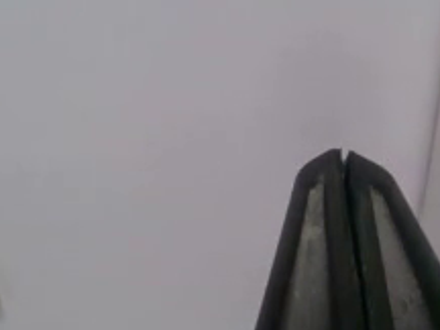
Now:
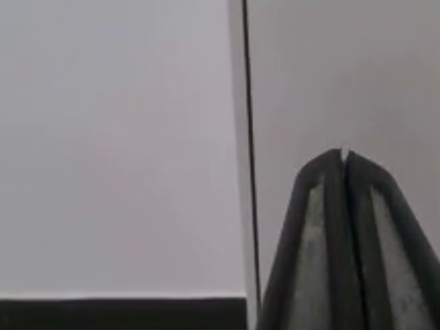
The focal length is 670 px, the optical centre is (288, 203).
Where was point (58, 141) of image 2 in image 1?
[216, 228]
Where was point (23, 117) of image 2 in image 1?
[185, 206]
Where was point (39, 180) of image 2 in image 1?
[191, 263]
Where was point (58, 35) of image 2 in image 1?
[235, 131]
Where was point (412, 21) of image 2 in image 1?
out of view
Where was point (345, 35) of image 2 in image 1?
out of view
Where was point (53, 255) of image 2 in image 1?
out of view
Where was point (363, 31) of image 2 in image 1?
out of view
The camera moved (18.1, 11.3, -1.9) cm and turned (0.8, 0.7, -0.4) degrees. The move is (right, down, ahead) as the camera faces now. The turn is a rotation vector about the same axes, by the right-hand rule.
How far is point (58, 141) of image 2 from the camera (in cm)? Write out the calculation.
Same point in image 1: (216, 228)
Lens distortion: small
Without the rotation = (216, 228) rotated by (-0.8, -0.7, 0.4) degrees = (207, 237)
Parallax in x = 207 - 58 = 149 px
Pixels from centre = 207 - 288 = -81 px
Depth = (focal length × move right - pixels from centre × move ahead) / parallax = (670 × 18.1 - (-81) × (-1.9)) / 149 = (12127 - 153.9) / 149 = 11973.1 / 149 = 80.4 cm
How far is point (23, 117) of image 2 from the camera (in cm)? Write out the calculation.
Same point in image 1: (185, 206)
Lens distortion: small
Without the rotation = (185, 206) rotated by (-0.8, -0.7, 0.4) degrees = (177, 215)
Parallax in x = 177 - 23 = 154 px
Pixels from centre = 177 - 288 = -111 px
Depth = (focal length × move right - pixels from centre × move ahead) / parallax = (670 × 18.1 - (-111) × (-1.9)) / 154 = (12127 - 210.9) / 154 = 11916.1 / 154 = 77.4 cm
